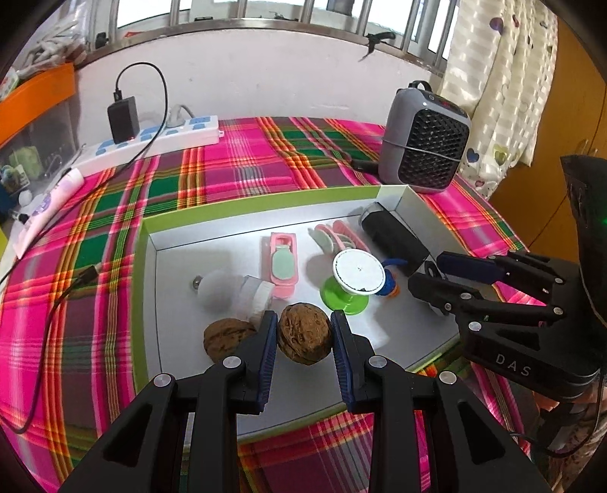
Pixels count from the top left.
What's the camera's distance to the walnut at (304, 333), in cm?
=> approx. 10.2cm
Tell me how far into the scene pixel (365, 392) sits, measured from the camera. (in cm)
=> approx. 6.7cm
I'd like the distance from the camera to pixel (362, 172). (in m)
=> approx. 0.281m
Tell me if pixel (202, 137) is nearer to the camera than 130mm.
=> no
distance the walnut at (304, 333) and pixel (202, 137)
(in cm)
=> approx. 30.1cm
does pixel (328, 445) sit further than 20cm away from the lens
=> no
